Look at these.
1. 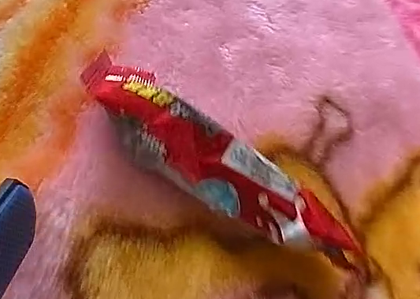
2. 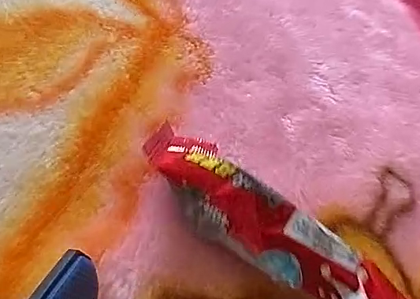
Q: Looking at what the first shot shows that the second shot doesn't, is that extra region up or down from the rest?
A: Down.
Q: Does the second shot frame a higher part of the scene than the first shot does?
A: Yes.
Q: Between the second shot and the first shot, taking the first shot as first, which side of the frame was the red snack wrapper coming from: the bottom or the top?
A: The top.
